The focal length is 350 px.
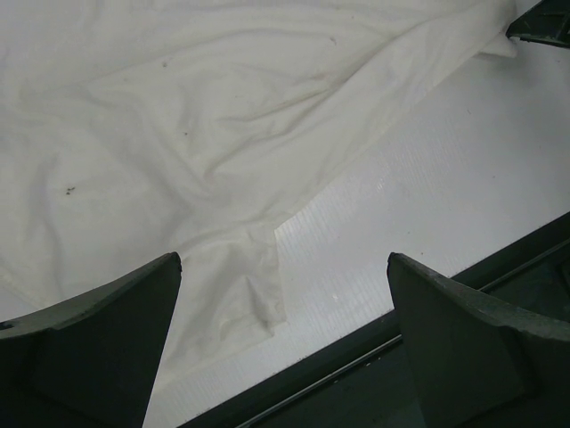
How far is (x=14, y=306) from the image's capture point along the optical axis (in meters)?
0.326

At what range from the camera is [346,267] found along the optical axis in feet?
1.272

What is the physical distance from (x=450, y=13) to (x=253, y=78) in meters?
0.261

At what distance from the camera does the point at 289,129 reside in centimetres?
37.8

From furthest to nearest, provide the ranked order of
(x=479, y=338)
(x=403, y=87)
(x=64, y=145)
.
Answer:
1. (x=403, y=87)
2. (x=64, y=145)
3. (x=479, y=338)

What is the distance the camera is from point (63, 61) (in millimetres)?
341

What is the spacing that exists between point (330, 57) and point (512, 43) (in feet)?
0.804

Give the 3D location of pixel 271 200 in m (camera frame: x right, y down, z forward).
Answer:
(-0.017, -0.021, 0.373)

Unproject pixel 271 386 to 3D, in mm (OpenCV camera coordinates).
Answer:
(-17, 176, 367)

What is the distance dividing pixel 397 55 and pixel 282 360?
36.8 cm

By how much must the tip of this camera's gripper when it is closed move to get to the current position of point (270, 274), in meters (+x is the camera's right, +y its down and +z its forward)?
(-0.016, 0.040, 0.220)

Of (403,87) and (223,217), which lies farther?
(403,87)

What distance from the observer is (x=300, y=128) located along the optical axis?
1.247 ft

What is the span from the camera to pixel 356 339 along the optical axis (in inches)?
15.17

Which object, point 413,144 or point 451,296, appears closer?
point 451,296

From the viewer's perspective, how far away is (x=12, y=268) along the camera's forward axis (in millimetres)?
327

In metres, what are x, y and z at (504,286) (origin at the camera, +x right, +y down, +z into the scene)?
(0.264, 0.081, 0.420)

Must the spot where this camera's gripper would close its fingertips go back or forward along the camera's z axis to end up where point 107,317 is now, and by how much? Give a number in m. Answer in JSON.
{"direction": "back", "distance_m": 0.060}

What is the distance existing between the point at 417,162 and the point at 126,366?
1.258 feet

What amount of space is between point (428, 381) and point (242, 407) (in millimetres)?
305

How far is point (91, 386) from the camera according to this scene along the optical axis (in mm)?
82

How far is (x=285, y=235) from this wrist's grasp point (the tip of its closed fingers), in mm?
227

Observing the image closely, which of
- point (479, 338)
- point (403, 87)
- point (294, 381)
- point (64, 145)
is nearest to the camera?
point (479, 338)

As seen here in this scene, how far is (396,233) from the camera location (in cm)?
40.1

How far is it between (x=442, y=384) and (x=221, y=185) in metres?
0.298

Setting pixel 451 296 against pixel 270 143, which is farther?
pixel 270 143

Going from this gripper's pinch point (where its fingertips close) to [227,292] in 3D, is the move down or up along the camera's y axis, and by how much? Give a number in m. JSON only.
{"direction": "down", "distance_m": 0.059}
